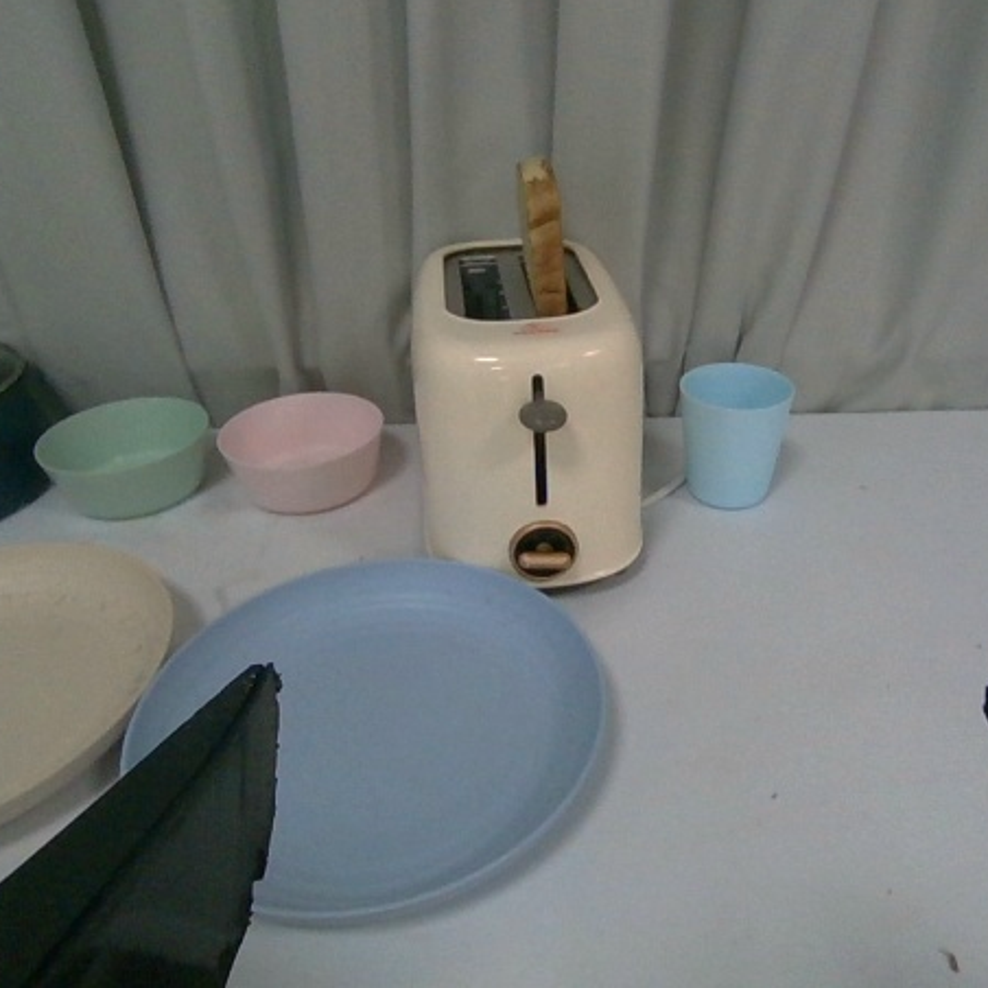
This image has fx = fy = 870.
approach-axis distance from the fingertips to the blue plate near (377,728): 0.238 m
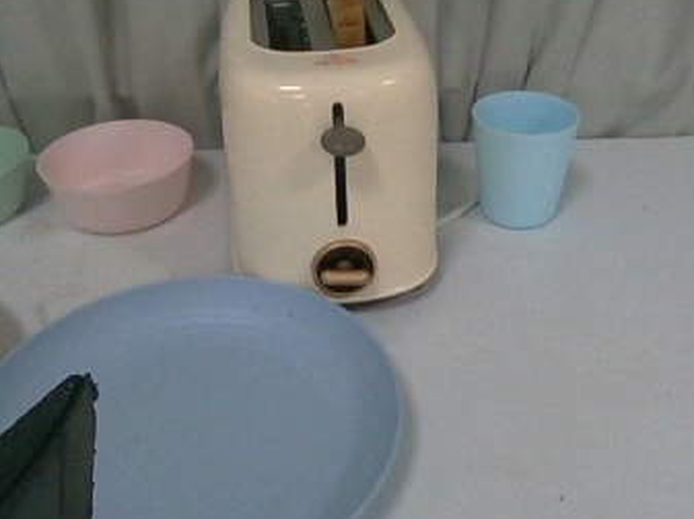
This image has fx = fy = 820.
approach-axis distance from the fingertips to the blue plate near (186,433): 0.240 m
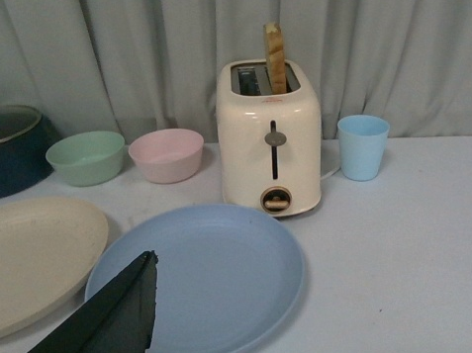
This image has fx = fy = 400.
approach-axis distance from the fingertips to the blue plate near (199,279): 0.240 m
